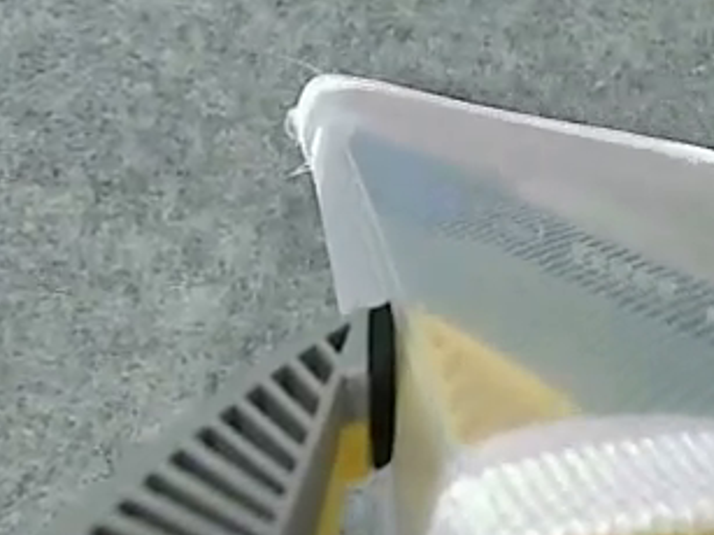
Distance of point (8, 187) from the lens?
Around 11.8 inches.
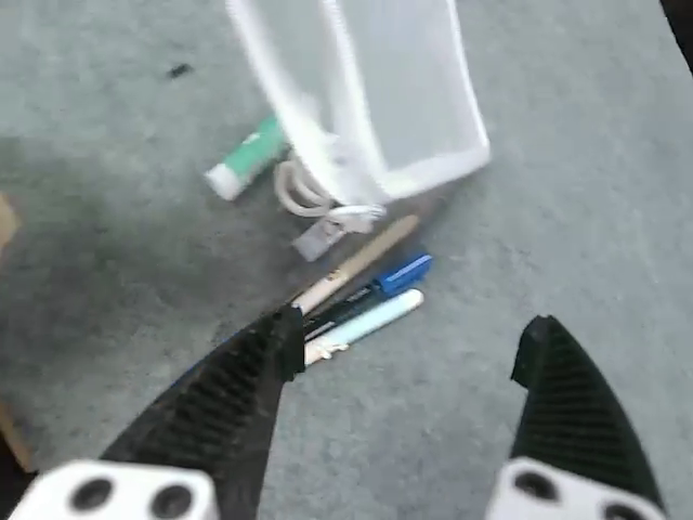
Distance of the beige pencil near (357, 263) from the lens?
Around 12.8 inches.
